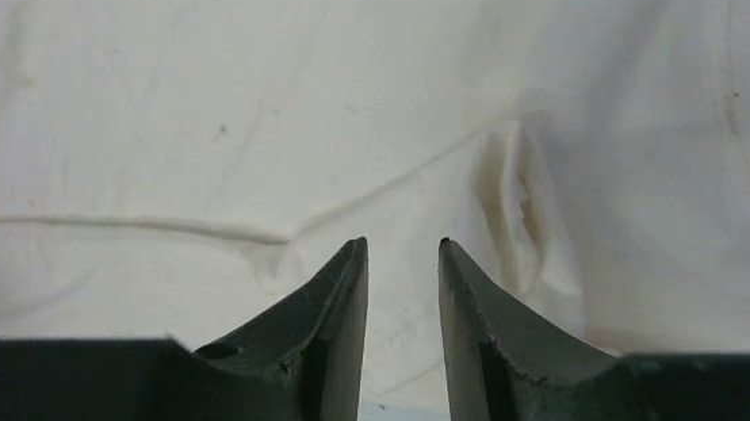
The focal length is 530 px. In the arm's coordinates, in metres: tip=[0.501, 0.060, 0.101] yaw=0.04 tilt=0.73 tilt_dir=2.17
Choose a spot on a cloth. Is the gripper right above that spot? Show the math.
Cloth: pixel (243, 62)
Where the gripper would land: (485, 180)
Error right in the picture ≈ -0.126 m
Error up in the picture ≈ 0.043 m
Picture right, in the arm's axes = (cos(yaw), sin(yaw)) = (cos(0.04), sin(0.04)) = (0.999, 0.040)
Picture up, in the arm's axes = (-sin(yaw), cos(yaw)) = (-0.040, 0.999)
Move = error right × picture right + error up × picture up = -0.126 × (0.999, 0.040) + 0.043 × (-0.040, 0.999) = (-0.128, 0.038) m
New position = tip + move = (0.501, 0.060) + (-0.128, 0.038) = (0.373, 0.098) m
Distance to move = √((-0.128)² + 0.038²) = 0.134 m
Lined up (within 0.02 m)? 0.134 ≥ 0.02, so no
